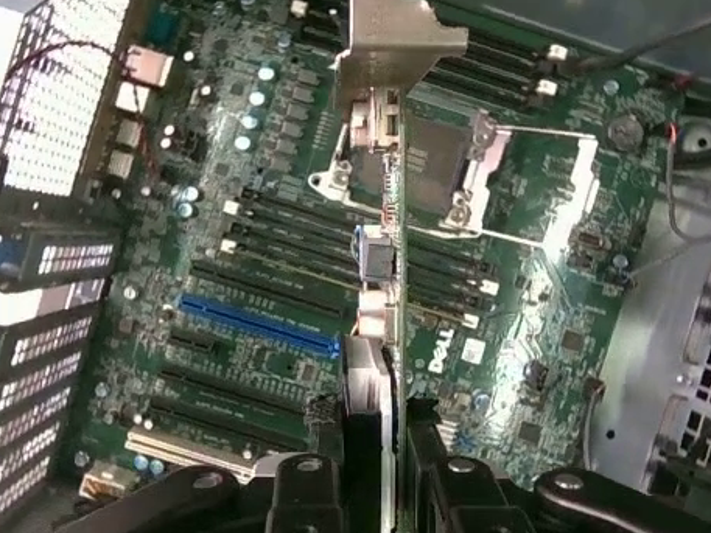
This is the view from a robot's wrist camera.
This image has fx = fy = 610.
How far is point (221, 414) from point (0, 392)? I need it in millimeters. 127 millimeters
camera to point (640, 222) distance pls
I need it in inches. 14.0 inches
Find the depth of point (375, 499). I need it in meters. 0.136 meters
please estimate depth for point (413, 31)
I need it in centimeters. 12.2 centimeters
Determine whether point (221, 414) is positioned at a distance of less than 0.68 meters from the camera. yes
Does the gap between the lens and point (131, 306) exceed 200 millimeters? yes
